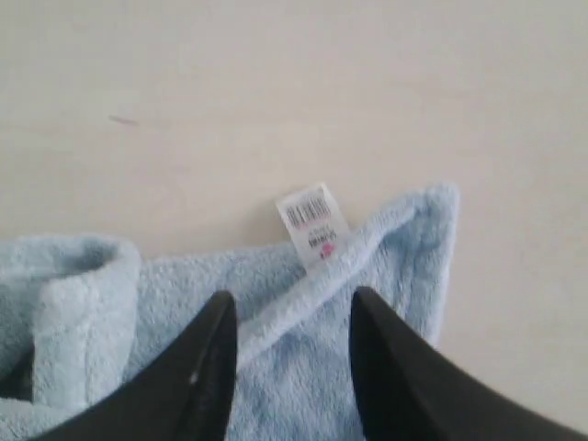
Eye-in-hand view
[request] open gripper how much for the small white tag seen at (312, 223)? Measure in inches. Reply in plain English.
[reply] Width-wise, the small white tag seen at (312, 223) comes in at 1.1 in.
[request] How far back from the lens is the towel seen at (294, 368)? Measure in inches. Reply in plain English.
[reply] Seen from the camera, the towel seen at (294, 368) lies at a depth of 8.5 in.
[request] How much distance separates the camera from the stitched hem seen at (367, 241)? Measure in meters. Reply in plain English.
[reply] In this image, the depth of the stitched hem seen at (367, 241) is roughly 0.227 m.
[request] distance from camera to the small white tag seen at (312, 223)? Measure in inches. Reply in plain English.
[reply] The depth of the small white tag seen at (312, 223) is 9.2 in.
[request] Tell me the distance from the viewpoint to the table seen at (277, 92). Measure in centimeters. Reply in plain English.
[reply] The z-distance from the camera to the table seen at (277, 92) is 25.1 cm.
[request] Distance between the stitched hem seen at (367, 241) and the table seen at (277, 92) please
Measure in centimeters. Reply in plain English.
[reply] The vector from the stitched hem seen at (367, 241) to the table seen at (277, 92) has a length of 9.6 cm.
